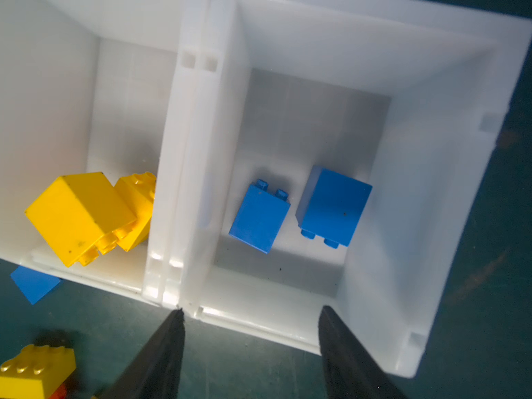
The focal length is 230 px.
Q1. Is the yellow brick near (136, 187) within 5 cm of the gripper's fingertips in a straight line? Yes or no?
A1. no

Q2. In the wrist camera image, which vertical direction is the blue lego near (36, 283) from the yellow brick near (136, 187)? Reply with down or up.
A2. down

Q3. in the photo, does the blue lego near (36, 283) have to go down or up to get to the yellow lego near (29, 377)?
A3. down

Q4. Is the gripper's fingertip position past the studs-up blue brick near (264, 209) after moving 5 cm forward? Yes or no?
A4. no

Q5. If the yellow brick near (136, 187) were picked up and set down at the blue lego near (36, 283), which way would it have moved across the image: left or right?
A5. left

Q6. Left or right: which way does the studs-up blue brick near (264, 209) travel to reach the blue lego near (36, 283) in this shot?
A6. left

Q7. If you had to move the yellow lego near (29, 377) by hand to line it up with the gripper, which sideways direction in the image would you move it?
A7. right

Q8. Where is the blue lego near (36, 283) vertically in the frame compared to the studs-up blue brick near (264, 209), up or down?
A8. down

